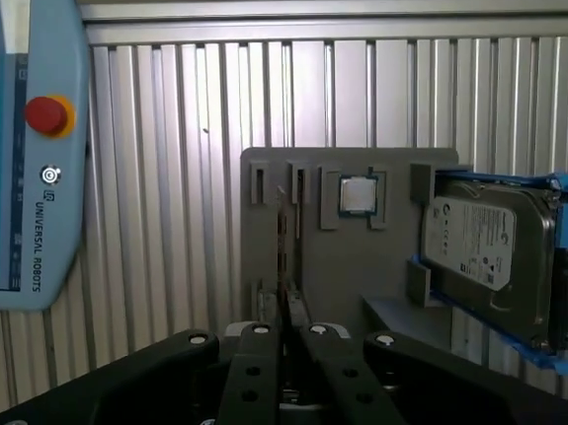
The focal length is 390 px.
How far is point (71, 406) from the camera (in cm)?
7.9
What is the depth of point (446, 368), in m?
0.10
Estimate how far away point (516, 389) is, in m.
0.09
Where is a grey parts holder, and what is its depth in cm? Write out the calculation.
Pixel: (347, 259)
Endpoints: (349, 148), (349, 329)
Size in pixels = 329 - 148 = 181 px
Physical size ≈ 17.4 cm
Distance from the camera = focal length * physical size / size in pixels = 390 * 17.4 / 181 = 37.5 cm
